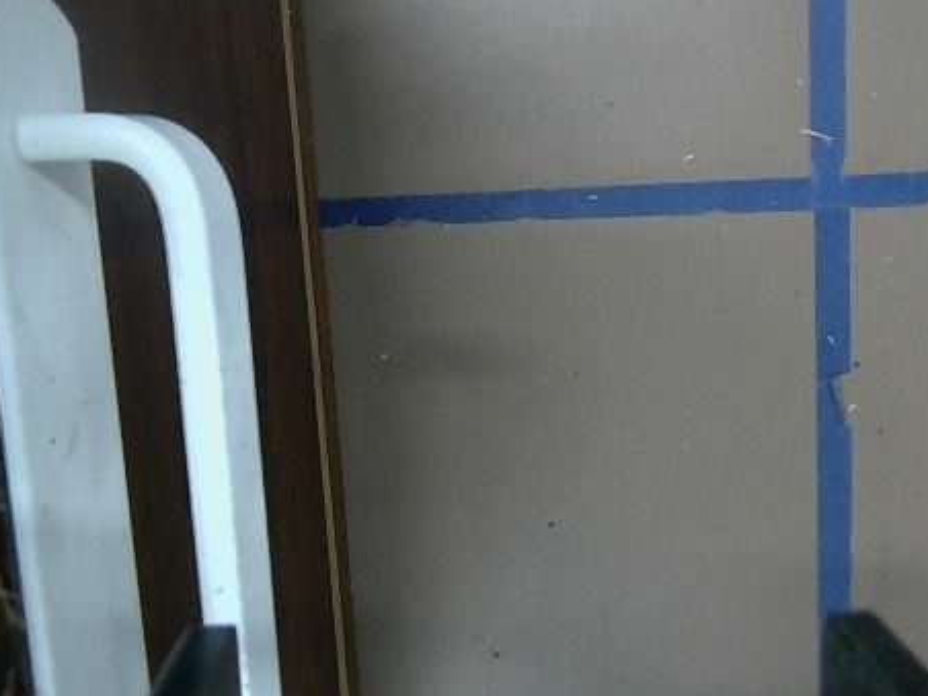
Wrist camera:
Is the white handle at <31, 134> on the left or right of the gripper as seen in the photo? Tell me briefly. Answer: From the hand's current position, the white handle at <31, 134> is to the left.
